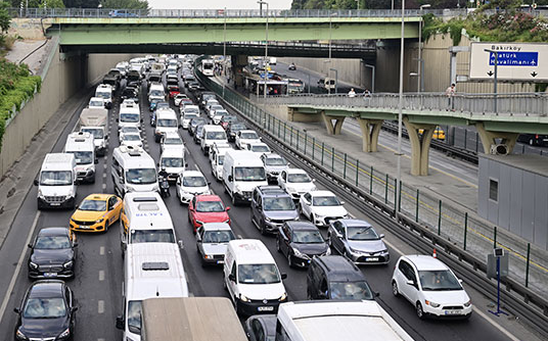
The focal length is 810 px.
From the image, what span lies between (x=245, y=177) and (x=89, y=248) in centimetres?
1049

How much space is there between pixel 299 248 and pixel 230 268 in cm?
406

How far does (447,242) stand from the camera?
29446 millimetres

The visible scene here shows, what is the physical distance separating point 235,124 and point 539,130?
29899mm

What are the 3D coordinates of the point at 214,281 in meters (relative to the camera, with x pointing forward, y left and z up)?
(26.80, 1.98, -3.67)

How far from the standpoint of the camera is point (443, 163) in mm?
56044

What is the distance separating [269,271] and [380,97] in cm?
3311

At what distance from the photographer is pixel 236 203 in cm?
3872

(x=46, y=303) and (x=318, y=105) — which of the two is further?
(x=318, y=105)

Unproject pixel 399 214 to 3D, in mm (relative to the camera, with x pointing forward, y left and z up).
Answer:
(34267, -5246, -1862)

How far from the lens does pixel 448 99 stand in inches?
1734

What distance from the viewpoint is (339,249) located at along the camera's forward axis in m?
29.9

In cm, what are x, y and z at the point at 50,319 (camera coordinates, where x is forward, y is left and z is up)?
(2039, 567, -378)

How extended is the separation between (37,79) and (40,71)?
5.49 m

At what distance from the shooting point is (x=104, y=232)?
108 feet

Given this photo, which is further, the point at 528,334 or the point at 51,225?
the point at 51,225

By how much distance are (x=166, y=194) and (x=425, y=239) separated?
13775 mm

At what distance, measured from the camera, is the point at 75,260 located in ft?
88.5

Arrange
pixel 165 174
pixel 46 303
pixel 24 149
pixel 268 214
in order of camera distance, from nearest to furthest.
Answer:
pixel 46 303, pixel 268 214, pixel 165 174, pixel 24 149

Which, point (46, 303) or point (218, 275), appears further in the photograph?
point (218, 275)

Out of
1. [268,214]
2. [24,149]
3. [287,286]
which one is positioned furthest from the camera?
[24,149]

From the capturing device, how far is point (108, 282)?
1045 inches

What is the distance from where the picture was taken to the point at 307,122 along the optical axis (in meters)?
76.0
